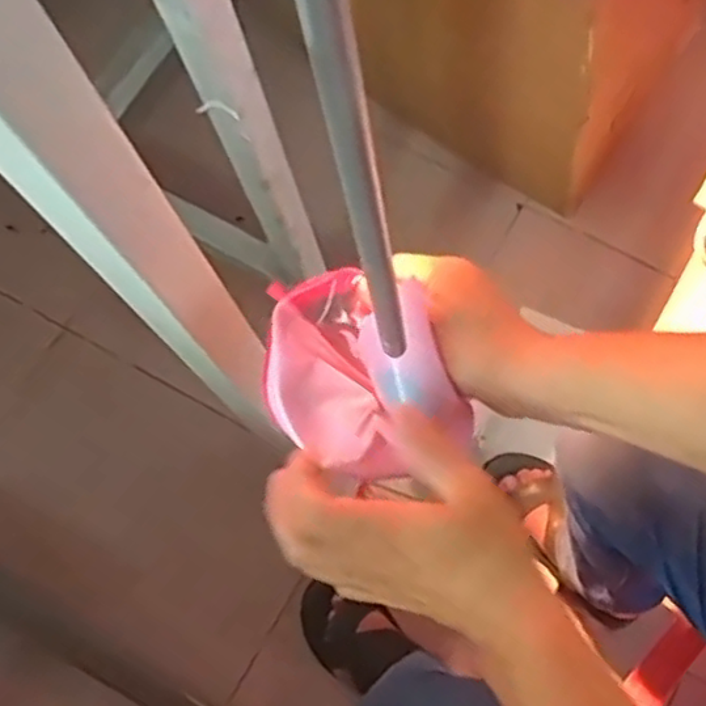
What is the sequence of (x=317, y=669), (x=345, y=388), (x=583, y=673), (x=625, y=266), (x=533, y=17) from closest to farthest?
1. (x=583, y=673)
2. (x=345, y=388)
3. (x=533, y=17)
4. (x=317, y=669)
5. (x=625, y=266)

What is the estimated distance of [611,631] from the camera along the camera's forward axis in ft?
3.26

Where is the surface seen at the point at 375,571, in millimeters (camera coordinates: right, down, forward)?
(12, 114, 415)

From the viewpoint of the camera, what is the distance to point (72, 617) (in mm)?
1055

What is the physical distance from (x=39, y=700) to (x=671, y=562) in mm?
931

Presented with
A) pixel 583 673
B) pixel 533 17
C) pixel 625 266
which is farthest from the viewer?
pixel 625 266

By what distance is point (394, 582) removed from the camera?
0.41 metres

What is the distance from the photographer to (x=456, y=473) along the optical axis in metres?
0.41

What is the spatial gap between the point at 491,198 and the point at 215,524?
0.65 meters

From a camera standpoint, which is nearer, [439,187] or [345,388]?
[345,388]

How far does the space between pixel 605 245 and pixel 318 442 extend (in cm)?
86.9

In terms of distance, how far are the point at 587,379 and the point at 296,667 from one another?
30.13 inches

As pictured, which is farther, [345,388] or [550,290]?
[550,290]

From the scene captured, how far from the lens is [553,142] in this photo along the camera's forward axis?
1.10m

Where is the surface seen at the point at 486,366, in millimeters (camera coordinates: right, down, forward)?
(76, 8, 451)

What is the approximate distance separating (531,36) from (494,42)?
1.86 inches

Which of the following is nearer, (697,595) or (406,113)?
(697,595)

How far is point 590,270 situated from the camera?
123.1 cm

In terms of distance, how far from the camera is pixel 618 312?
1227mm

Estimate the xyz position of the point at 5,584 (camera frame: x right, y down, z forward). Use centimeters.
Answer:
(-44.4, 30.2, 108.3)

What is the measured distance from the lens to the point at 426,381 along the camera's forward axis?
452 mm

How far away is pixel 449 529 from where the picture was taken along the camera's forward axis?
39.7cm

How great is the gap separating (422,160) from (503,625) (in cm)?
97.2
